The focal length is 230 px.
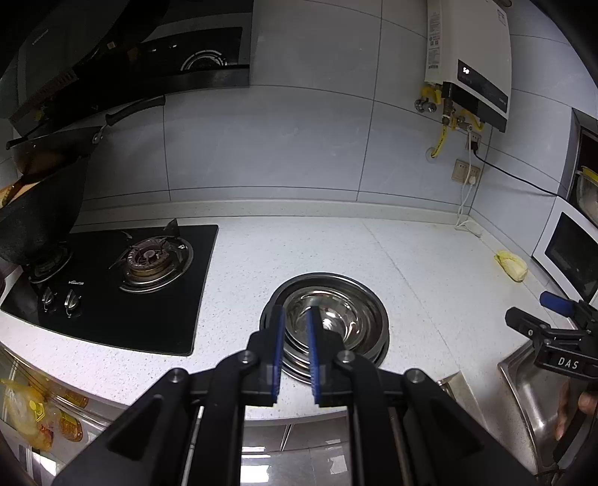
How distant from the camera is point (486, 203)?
0.701 m

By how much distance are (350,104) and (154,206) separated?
2.135 ft

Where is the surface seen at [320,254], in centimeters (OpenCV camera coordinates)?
(5.8, 0.7, 54.7)

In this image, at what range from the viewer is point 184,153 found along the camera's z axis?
54.9 centimetres

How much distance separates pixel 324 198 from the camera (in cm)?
69.7

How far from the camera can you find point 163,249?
0.456 metres

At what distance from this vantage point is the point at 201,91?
1.494 feet

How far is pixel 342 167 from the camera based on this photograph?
0.646 meters

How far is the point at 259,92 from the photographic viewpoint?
48.8 cm

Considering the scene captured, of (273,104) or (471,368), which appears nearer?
(471,368)

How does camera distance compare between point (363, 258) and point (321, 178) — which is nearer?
point (363, 258)

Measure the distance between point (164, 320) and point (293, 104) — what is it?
58.4 cm

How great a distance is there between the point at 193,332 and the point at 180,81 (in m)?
0.545

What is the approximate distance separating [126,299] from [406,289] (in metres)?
0.586

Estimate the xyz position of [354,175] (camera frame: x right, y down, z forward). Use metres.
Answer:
(0.181, -0.234, 0.665)

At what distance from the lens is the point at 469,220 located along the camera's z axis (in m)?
0.792

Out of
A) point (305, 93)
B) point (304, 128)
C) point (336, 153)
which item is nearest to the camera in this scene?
point (305, 93)

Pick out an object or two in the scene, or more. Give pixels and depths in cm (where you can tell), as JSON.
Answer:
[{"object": "dark pan", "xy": [37, 224]}, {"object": "sink", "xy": [527, 387]}, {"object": "black gas hob", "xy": [112, 284], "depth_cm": 37.4}]
